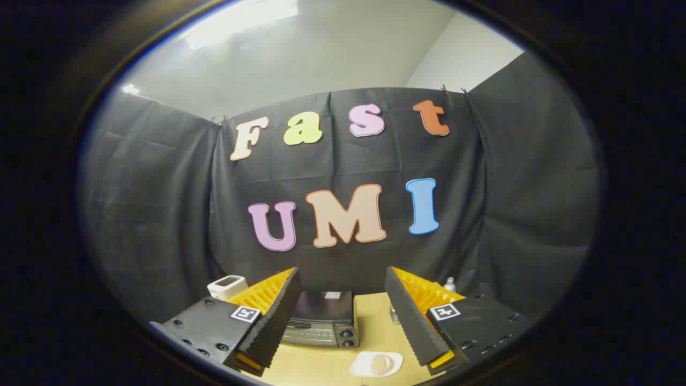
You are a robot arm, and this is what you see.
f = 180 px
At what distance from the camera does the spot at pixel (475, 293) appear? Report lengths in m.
0.728 m
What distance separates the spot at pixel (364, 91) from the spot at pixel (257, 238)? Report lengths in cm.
118.9 cm
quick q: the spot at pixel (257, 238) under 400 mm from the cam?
no
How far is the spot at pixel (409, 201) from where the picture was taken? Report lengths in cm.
81.8 cm
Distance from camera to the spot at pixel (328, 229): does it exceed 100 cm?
no
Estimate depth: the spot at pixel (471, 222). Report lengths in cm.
78.2 cm
